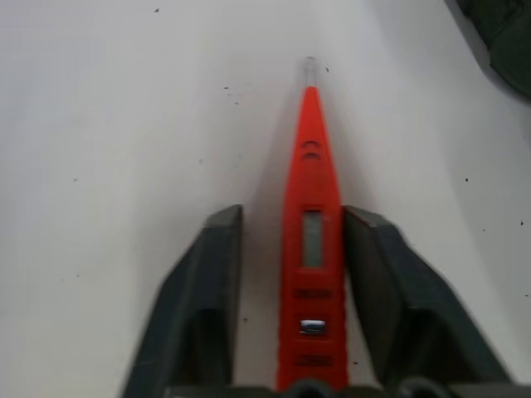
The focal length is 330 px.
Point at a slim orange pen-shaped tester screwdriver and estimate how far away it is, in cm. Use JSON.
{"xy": [309, 241], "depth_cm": 8.7}
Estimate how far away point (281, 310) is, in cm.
8.4
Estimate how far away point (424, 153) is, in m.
0.11
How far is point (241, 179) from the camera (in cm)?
11.0
